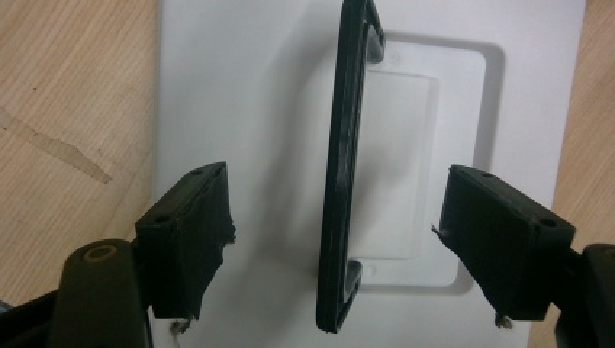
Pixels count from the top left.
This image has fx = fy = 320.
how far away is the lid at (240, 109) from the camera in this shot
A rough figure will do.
0.15 meters
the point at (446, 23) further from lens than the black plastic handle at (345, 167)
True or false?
true
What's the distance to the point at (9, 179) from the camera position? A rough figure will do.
0.15 meters
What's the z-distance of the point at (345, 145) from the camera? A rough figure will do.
0.09 meters
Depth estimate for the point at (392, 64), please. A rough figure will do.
0.15 meters
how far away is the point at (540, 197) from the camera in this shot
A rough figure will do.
0.16 meters
